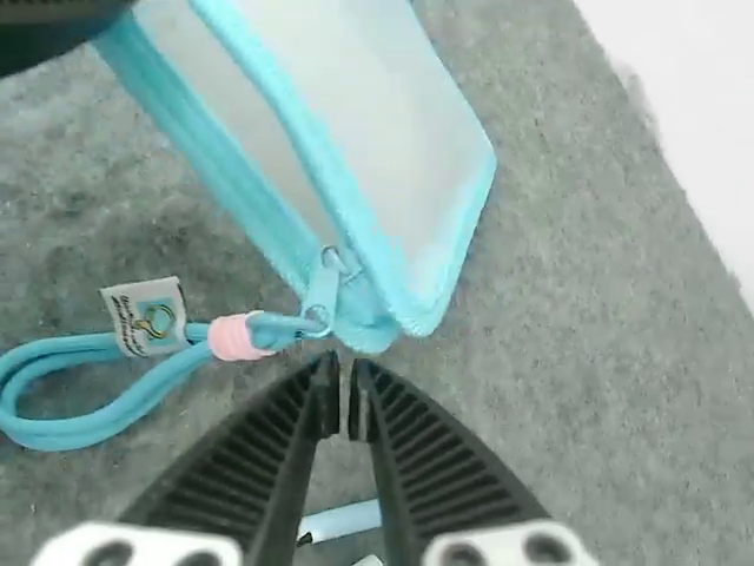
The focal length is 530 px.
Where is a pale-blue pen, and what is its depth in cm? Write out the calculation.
Pixel: (341, 520)
Opposite edges: (334, 509), (341, 537)
Span in the image = √((341 − 334)² + (537 − 509)²) = 29 px
Real span ≈ 1.2 cm
Depth = focal length × real span / span in the image = 530 × 1.2 / 29 = 21.9 cm
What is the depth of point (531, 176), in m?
0.331
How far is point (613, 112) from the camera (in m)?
0.380
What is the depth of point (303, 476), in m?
0.106
